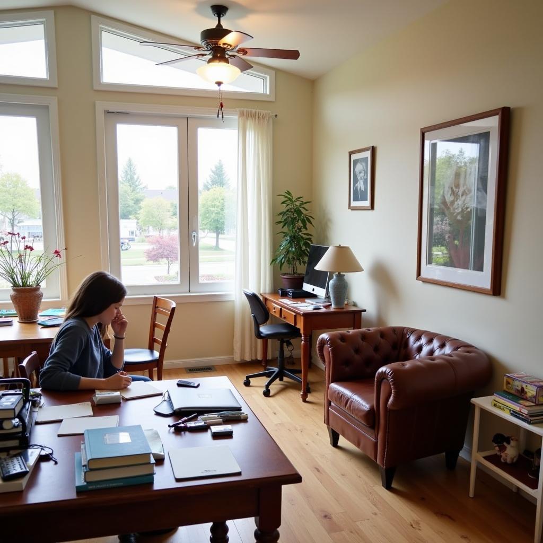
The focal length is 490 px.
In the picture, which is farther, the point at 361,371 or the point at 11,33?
the point at 11,33

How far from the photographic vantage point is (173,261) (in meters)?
4.88

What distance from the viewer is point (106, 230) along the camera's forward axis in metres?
4.56

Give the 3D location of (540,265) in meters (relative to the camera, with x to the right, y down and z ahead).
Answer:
(1.38, -0.03, 2.52)

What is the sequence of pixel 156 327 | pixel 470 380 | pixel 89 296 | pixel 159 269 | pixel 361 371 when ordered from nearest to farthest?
pixel 89 296 < pixel 470 380 < pixel 361 371 < pixel 156 327 < pixel 159 269

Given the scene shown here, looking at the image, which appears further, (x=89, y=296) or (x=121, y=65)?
(x=121, y=65)

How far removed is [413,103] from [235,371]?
2908mm

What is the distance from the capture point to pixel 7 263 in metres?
4.16

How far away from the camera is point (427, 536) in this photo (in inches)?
91.1

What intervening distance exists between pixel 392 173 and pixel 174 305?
76.2 inches

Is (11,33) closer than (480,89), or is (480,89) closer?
(480,89)

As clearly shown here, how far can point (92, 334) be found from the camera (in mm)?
2330

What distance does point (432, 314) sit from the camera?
3324 mm

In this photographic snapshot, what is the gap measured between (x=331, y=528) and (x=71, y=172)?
3.63m

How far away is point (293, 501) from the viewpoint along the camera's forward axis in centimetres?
261

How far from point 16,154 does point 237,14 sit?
2.29 meters

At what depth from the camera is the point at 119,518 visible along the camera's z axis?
1312 millimetres

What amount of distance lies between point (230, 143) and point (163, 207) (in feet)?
3.09

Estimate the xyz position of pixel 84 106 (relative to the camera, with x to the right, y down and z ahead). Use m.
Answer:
(-1.69, -1.48, 4.39)

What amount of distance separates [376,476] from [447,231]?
1566 millimetres

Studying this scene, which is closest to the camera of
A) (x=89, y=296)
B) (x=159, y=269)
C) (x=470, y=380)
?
(x=89, y=296)

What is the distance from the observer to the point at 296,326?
165 inches

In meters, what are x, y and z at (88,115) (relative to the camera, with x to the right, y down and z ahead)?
(-1.65, -1.40, 4.41)
